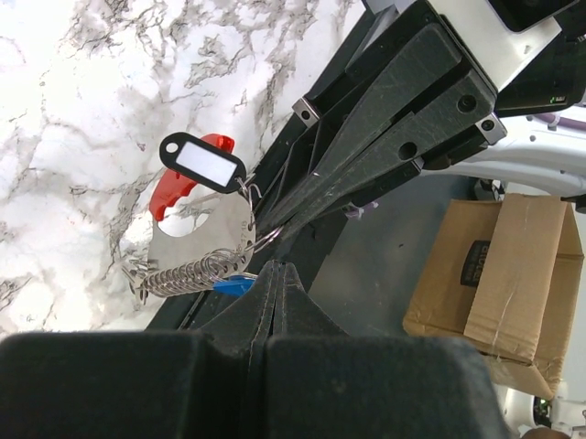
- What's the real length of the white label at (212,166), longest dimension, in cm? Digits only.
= 3.0
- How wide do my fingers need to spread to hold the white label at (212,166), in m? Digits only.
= 0.013
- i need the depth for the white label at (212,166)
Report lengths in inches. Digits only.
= 7.5
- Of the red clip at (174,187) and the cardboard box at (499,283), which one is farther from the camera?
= cardboard box
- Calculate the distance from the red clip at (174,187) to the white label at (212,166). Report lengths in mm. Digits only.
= 84
